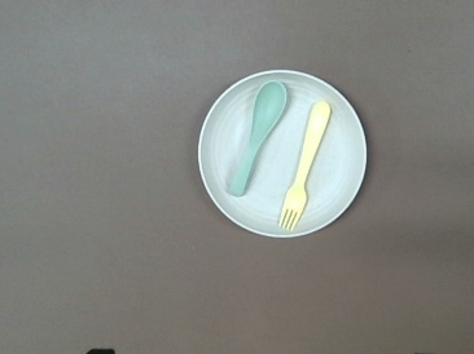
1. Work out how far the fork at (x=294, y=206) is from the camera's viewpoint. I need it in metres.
~0.619 m
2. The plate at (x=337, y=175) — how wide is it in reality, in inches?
~7.9 in
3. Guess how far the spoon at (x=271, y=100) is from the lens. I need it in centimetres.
~58.6 cm
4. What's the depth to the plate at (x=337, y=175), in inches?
~24.2 in
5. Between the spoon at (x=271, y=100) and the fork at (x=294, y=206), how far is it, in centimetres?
~13.2 cm
